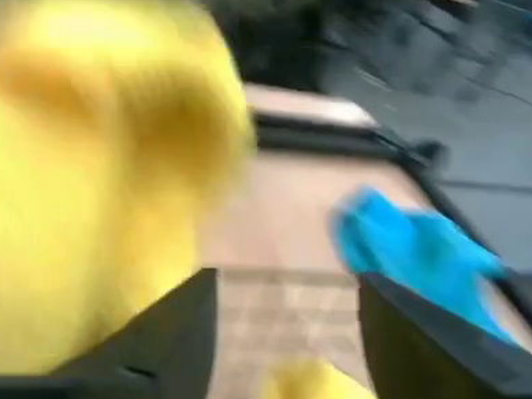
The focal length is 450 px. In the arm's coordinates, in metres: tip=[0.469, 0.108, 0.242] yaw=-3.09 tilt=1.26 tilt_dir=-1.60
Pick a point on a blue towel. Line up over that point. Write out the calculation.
Blue towel: at (412, 246)
Going straight down, the gripper lands: below the picture
Gap right in the picture ≈ 0.241 m
Gap up in the picture ≈ 0.301 m
Picture right, in the arm's axes = (cos(yaw), sin(yaw)) = (cos(-3.09), sin(-3.09)) = (-0.999, -0.052)
Picture up, in the arm's axes = (-sin(yaw), cos(yaw)) = (0.052, -0.999)
Move = gap right × picture right + gap up × picture up = 0.241 × (-0.999, -0.052) + 0.301 × (0.052, -0.999) = (-0.225, -0.313) m
New position = tip + move = (0.469, 0.108) + (-0.225, -0.313) = (0.244, -0.205) m
Length of the move = √((-0.225)² + (-0.313)²) = 0.385 m
Lined up before moving (within 0.02 m)? 0.385 ≥ 0.02, so no
